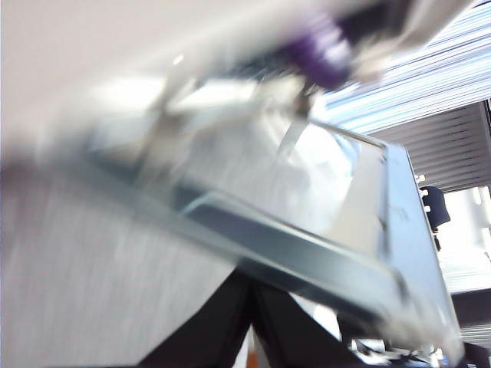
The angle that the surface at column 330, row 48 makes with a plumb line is 28°.
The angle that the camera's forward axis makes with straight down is 63°.
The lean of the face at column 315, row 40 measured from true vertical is 6°.
